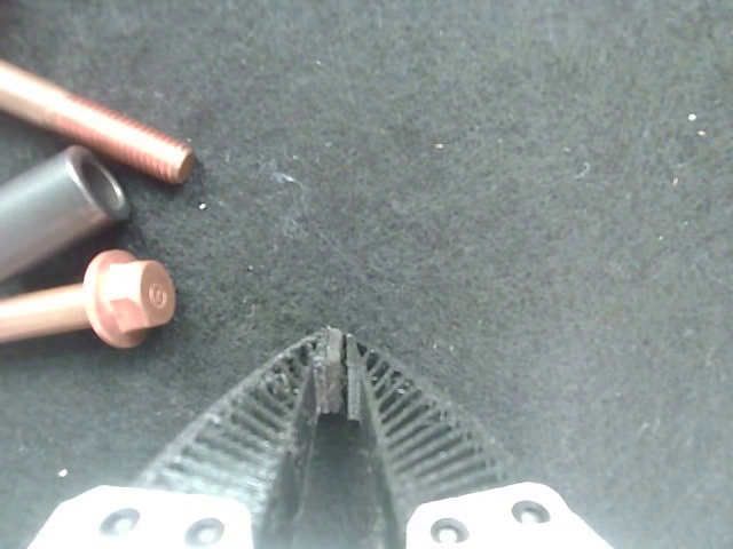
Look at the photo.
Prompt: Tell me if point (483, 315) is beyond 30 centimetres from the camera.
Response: nope

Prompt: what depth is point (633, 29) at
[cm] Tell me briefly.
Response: Point (633, 29) appears at a camera distance of 12.8 centimetres.

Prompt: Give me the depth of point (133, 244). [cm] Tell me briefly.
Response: Point (133, 244) sits 13.8 centimetres from the camera.

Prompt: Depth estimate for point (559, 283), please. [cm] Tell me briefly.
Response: Point (559, 283) is at a depth of 13.9 centimetres.

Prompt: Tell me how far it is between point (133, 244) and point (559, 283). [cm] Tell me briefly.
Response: Point (133, 244) and point (559, 283) are 11.4 centimetres apart.

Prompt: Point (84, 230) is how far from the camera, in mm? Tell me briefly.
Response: The distance from the camera to point (84, 230) is 127 millimetres.

